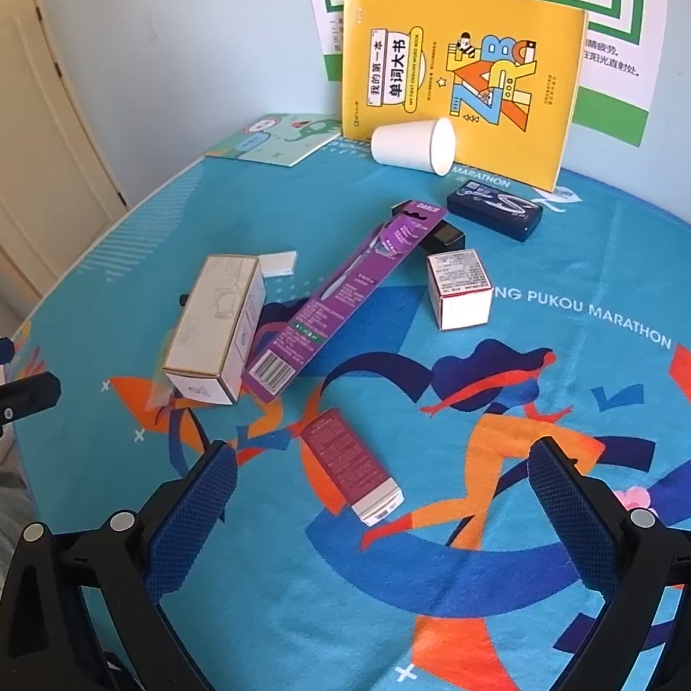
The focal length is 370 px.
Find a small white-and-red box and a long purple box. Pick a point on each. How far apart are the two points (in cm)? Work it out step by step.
Small white-and-red box: pixel (461, 289), depth ~ 25.0 cm
Long purple box: pixel (269, 372), depth ~ 26.4 cm
Offset in the image plane ~ 15.1 cm
Depth offset = 26.4 - 25.0 = 1.4 cm
Total distance = sqrt(offset in the image plane**2 + depth offset**2) = sqrt(15.1**2 + 1.4**2) = 15.2 cm
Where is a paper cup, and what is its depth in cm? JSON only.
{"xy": [414, 144], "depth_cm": 37.5}
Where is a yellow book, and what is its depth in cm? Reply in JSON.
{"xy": [494, 63], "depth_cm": 31.6}
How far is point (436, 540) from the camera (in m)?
0.20
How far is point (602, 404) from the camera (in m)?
0.23
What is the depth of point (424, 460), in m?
0.23
